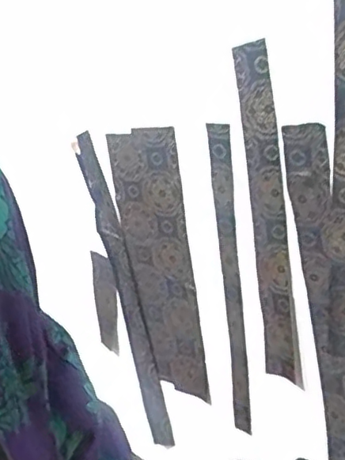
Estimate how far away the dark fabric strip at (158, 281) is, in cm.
81.2
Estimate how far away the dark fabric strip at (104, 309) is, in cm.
89.4
